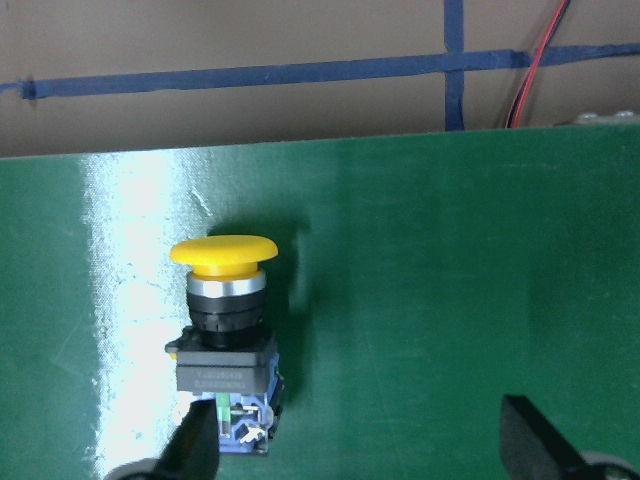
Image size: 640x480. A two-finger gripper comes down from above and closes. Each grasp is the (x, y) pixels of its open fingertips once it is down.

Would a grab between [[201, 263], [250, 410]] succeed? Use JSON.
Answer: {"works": false, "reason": "too_narrow"}

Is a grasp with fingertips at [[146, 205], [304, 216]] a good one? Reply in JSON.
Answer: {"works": false, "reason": "slips"}

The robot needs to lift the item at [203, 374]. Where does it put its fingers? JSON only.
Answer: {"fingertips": [[150, 336], [304, 339]]}

